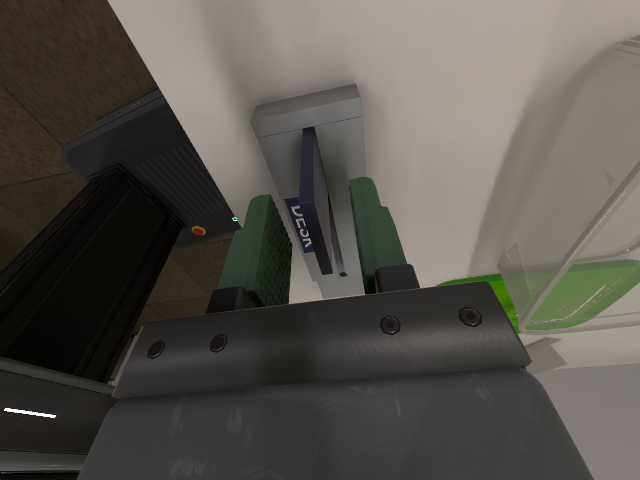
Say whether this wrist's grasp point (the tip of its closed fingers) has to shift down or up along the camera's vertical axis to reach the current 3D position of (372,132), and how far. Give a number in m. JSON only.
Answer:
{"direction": "up", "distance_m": 0.059}

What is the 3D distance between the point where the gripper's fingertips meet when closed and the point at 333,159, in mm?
47

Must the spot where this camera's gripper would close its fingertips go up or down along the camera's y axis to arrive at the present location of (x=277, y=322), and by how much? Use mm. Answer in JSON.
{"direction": "down", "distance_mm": 33}

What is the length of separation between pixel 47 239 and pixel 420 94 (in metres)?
0.768

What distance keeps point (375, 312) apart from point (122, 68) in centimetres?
107.7

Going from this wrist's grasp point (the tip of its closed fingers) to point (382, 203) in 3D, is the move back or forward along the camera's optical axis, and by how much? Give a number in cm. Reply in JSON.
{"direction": "forward", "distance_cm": 8.4}

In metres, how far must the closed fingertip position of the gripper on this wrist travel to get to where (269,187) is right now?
0.085

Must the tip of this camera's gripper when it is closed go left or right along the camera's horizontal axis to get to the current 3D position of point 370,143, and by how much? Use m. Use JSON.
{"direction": "right", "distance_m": 0.036}

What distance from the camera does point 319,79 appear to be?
147 mm

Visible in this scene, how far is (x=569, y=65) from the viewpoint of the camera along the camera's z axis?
0.145m

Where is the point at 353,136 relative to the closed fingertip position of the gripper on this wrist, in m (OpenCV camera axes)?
(0.020, -0.047, 0.017)

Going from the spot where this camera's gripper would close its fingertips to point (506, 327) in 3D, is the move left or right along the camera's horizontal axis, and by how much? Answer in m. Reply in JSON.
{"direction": "right", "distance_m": 0.041}

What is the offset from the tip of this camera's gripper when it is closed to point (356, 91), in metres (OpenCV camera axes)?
(0.021, -0.067, 0.007)

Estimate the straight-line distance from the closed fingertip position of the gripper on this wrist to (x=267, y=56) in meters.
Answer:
0.091

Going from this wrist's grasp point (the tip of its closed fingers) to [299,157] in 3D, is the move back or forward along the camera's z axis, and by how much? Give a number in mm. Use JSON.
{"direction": "forward", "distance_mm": 25}

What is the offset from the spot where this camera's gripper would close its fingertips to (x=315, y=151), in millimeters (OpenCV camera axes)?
(-1, -35, 7)

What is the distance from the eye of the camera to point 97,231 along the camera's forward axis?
63.4 centimetres

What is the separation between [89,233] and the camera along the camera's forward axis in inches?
24.32

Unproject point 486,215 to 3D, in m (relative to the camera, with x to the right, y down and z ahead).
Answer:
(0.147, -0.022, 0.228)

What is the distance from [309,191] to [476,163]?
150mm
